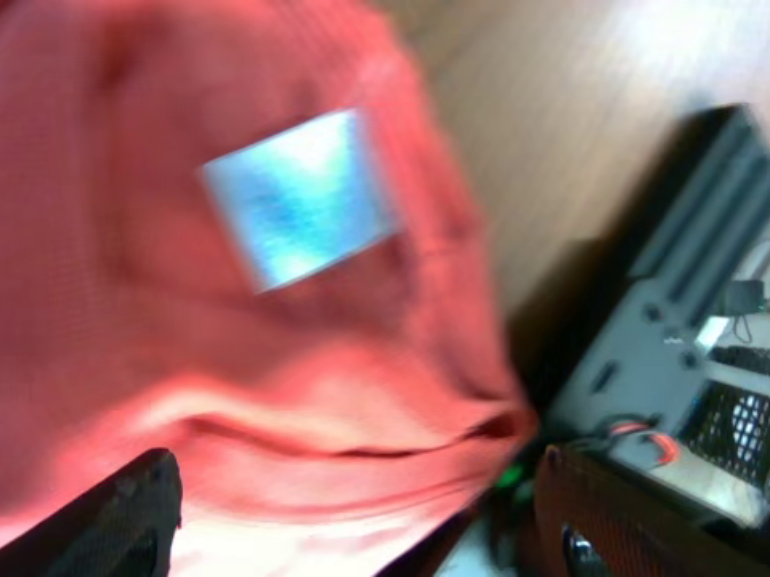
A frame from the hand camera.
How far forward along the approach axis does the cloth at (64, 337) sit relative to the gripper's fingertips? Looks like 2.9 cm.
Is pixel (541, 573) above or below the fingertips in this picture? In the picture, pixel (541, 573) is below the fingertips.
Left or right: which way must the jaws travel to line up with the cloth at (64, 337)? Left, I think.
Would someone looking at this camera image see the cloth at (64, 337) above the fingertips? Yes.
